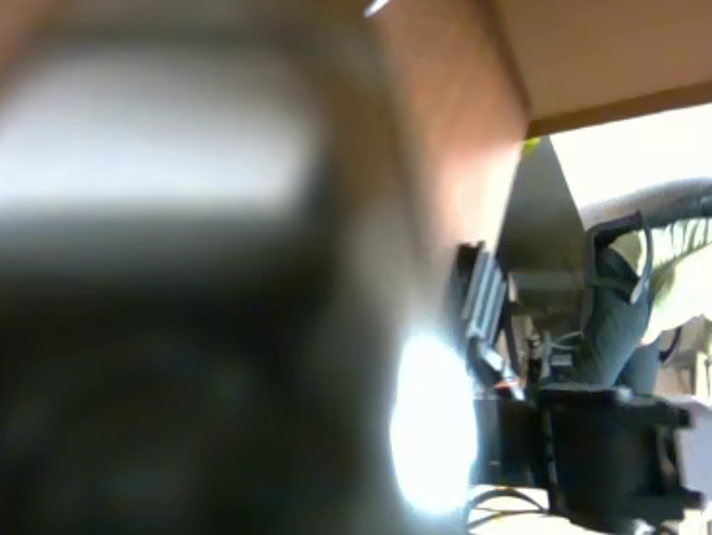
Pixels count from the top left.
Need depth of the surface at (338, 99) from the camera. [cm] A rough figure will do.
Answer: Its depth is about 48 cm.
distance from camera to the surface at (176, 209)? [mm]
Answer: About 323 mm from the camera.
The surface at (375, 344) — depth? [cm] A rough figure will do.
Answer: About 47 cm.
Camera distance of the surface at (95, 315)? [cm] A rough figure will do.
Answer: About 27 cm from the camera.
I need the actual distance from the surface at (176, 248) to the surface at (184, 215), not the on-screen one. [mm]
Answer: Best guess: 20 mm.
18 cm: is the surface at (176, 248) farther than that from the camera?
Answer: Yes.
